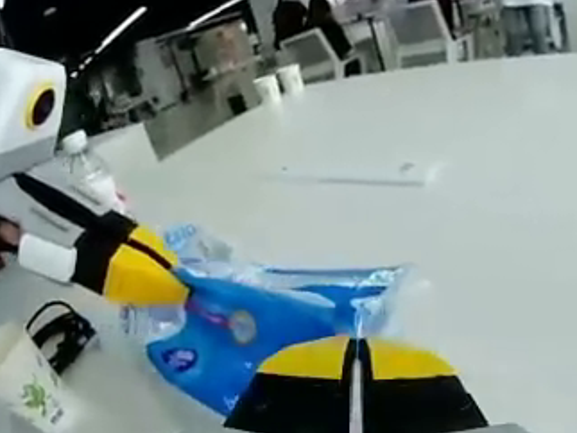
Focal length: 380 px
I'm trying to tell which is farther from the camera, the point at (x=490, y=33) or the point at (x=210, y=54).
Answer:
point at (x=210, y=54)
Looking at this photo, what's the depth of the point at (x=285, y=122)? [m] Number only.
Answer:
0.82
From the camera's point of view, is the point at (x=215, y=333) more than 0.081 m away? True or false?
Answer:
True
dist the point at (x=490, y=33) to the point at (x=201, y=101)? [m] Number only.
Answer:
4.02
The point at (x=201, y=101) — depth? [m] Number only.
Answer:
5.21
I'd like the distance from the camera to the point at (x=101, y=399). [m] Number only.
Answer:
0.26
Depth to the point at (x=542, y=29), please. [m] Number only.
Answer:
1.94
